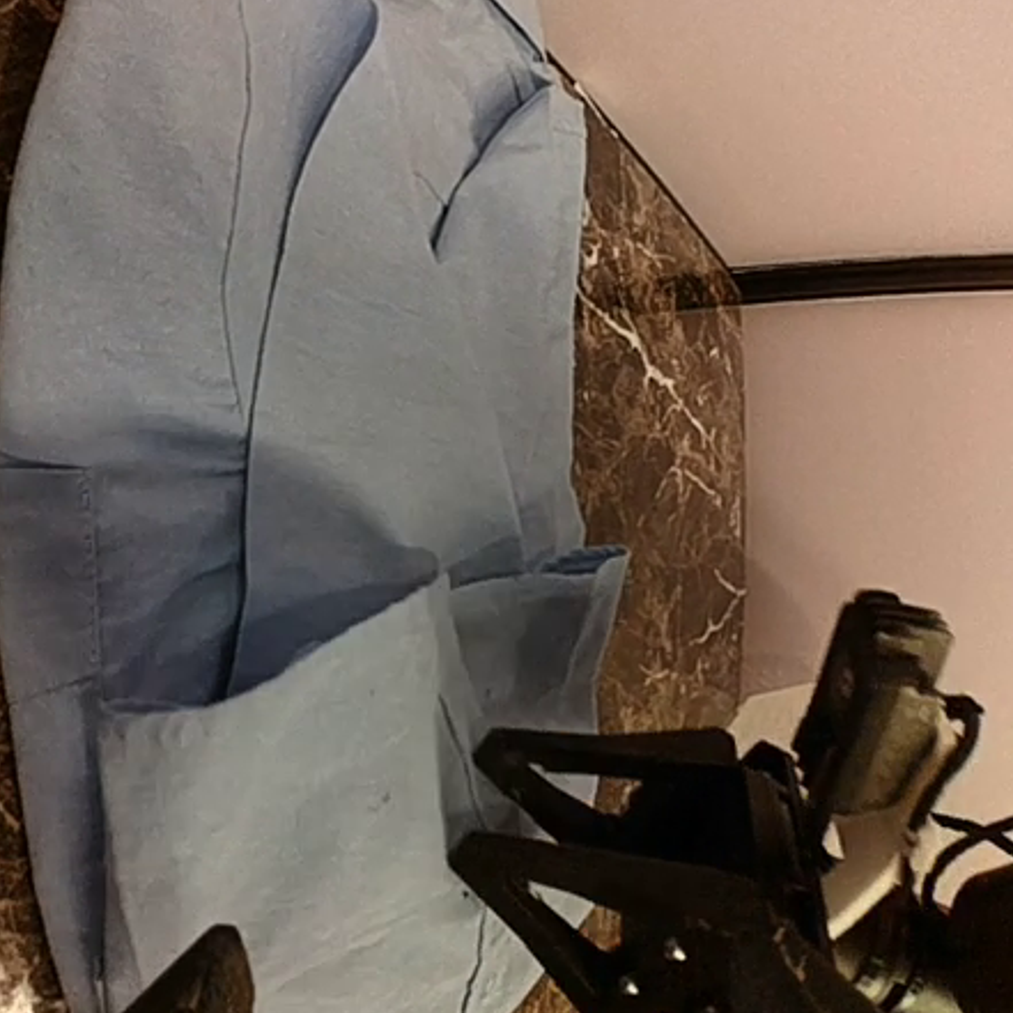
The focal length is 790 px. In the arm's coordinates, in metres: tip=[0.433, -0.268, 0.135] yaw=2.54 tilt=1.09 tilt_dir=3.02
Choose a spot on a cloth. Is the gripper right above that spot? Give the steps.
Cloth: pixel (295, 566)
Spot straight below the gripper: (56, 802)
Gap right in the picture ≈ 0.070 m
Gap up in the picture ≈ 0.050 m
Picture right, in the arm's axes = (cos(yaw), sin(yaw)) = (cos(2.54), sin(2.54)) = (-0.824, 0.566)
Picture up, in the arm's axes = (-sin(yaw), cos(yaw)) = (-0.566, -0.824)
Move = gap right × picture right + gap up × picture up = 0.070 × (-0.824, 0.566) + 0.050 × (-0.566, -0.824) = (-0.086, -0.002) m
New position = tip + move = (0.433, -0.268) + (-0.086, -0.002) = (0.347, -0.270) m
Length of the move = √((-0.086)² + (-0.002)²) = 0.086 m
Lined up (within 0.02 m)? 0.086 ≥ 0.02, so no
